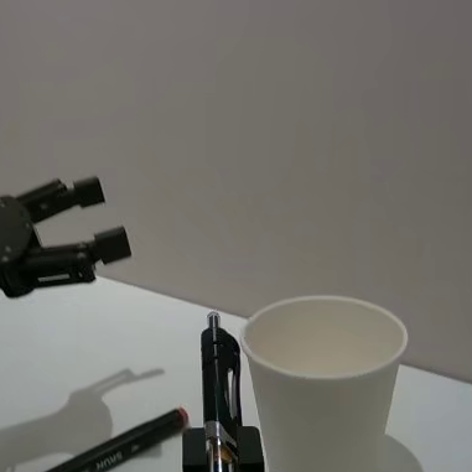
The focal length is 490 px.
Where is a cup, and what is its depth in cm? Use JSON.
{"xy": [323, 353], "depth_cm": 31.6}
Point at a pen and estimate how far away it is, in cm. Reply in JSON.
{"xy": [108, 455], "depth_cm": 34.2}
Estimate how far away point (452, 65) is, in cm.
30.5
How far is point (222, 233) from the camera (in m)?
0.50
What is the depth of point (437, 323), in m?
0.39
